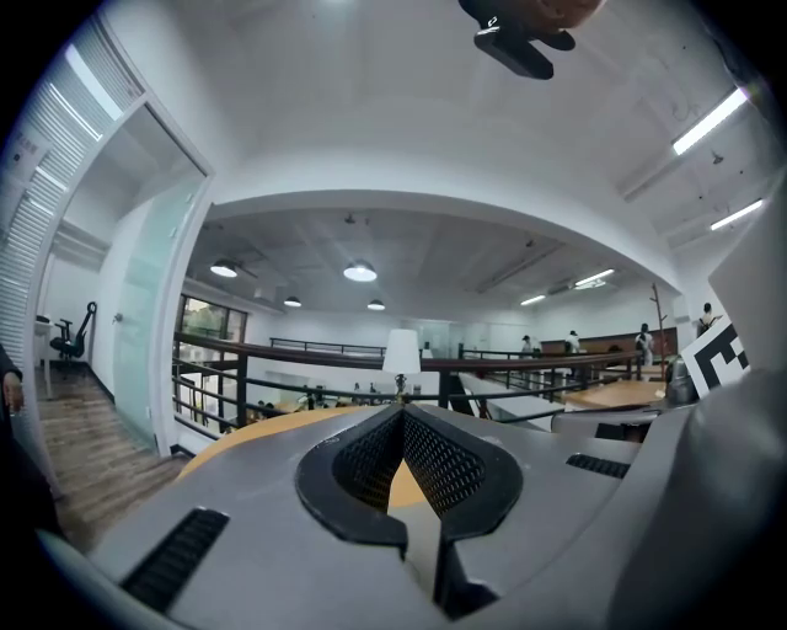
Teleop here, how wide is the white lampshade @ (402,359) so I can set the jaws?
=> The real width of the white lampshade @ (402,359) is roughly 4.9 in.
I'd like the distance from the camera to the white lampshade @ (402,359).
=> In camera coordinates, the white lampshade @ (402,359) has a depth of 27.5 in.
